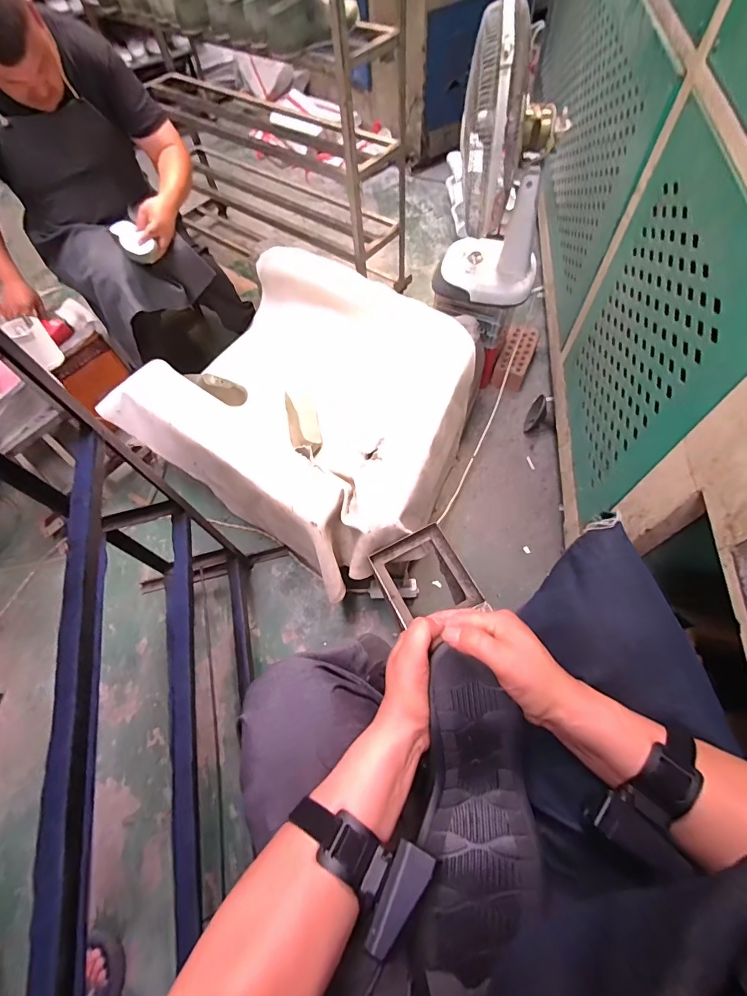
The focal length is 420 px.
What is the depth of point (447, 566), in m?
0.961
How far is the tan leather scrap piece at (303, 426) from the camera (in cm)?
123.1
